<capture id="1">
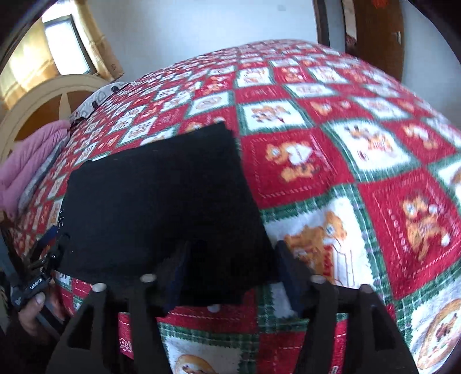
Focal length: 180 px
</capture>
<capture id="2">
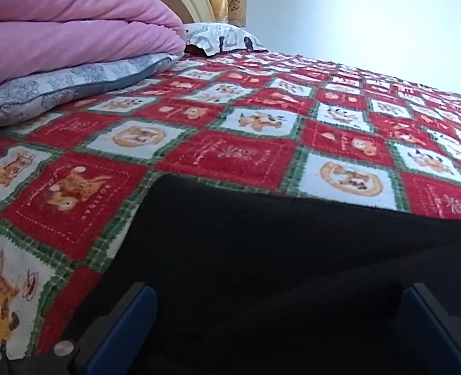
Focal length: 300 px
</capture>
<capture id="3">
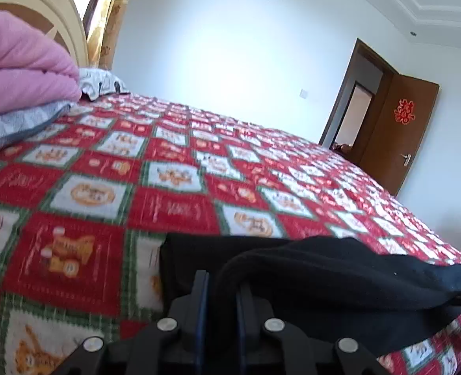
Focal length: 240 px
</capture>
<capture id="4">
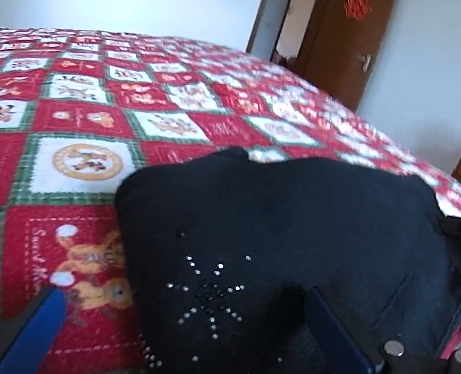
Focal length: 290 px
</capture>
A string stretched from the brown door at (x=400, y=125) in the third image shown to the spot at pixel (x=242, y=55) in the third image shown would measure 209 cm.
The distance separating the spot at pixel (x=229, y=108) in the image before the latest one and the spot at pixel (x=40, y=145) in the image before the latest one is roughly 227 cm.
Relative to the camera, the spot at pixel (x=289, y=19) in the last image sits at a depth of 406 cm.
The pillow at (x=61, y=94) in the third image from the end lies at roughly 35 cm from the camera.
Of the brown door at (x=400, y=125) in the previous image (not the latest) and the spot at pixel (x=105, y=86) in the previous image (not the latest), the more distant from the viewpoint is the brown door at (x=400, y=125) in the previous image (not the latest).
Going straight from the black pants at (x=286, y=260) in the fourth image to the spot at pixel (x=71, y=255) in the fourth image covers 10 cm.
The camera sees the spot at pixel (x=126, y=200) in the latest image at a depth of 13 cm.
